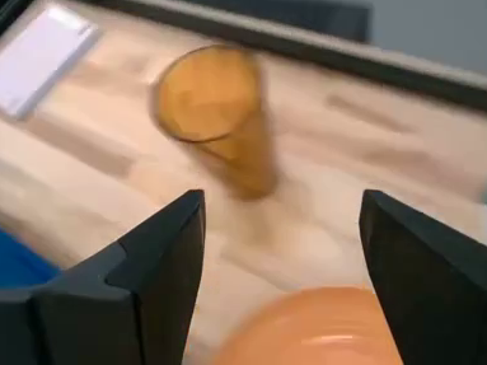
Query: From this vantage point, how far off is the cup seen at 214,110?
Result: ~13.9 inches
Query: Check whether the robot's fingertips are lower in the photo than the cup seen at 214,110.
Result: yes
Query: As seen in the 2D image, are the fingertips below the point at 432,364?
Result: no
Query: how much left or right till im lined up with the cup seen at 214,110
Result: 1.4 inches left
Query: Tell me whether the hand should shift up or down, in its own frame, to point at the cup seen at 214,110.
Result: down
